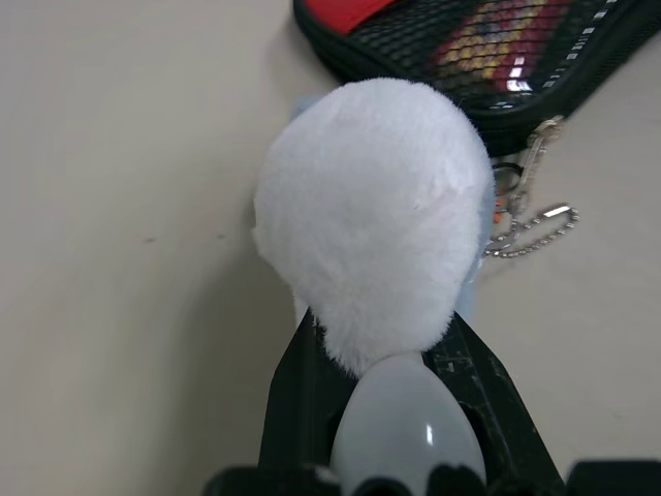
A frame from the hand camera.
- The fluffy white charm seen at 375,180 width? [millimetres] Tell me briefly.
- The fluffy white charm seen at 375,180 is roughly 41 mm across.
